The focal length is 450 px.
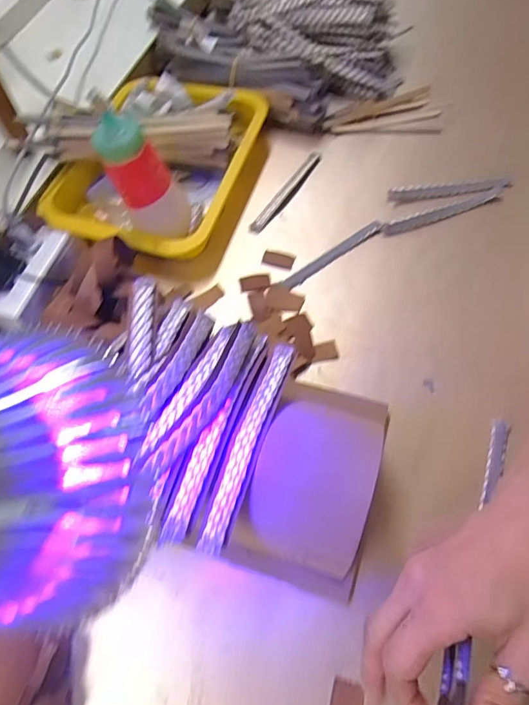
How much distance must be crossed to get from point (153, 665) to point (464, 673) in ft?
0.727

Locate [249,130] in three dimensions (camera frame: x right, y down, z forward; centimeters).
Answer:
(-1.8, -27.0, 54.4)

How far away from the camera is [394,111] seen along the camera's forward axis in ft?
1.874

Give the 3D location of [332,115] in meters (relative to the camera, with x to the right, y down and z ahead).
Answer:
(0.085, -0.297, 0.560)

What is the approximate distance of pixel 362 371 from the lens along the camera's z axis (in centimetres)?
42.0

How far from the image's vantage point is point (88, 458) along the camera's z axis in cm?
13.3

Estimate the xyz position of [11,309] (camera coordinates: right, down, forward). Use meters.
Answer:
(-0.240, -0.041, 0.429)

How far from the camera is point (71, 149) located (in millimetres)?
476

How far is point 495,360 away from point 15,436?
41.1cm

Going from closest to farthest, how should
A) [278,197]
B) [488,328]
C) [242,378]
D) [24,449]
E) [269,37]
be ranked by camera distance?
[24,449] < [242,378] < [488,328] < [278,197] < [269,37]

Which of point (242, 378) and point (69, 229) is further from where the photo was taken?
point (69, 229)

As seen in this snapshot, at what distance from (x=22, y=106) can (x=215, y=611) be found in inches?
23.49

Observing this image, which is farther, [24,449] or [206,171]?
[206,171]

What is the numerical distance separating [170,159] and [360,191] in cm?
22.4

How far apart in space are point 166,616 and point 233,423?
0.176 metres

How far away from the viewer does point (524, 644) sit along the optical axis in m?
0.229

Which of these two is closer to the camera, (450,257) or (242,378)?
(242,378)

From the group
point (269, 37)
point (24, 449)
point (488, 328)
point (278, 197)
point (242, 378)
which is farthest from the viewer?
point (269, 37)

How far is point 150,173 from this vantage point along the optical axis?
0.411m

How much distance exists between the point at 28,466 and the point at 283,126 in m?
0.554

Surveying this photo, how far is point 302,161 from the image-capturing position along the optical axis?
56.3 centimetres

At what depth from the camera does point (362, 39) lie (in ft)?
1.828

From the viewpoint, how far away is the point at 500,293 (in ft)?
1.473
